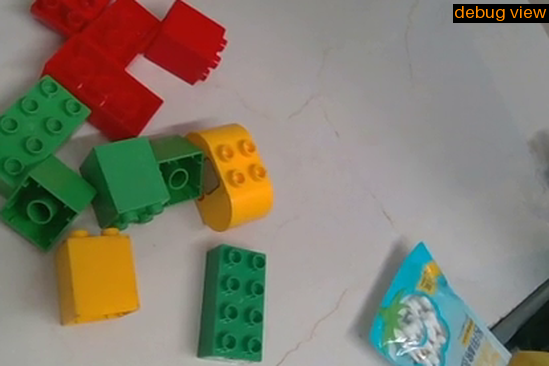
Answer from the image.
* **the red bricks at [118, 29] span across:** 3.3 cm
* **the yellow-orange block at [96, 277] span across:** 3.8 cm
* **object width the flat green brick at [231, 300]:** 3.7 cm
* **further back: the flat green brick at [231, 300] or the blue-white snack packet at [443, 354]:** the blue-white snack packet
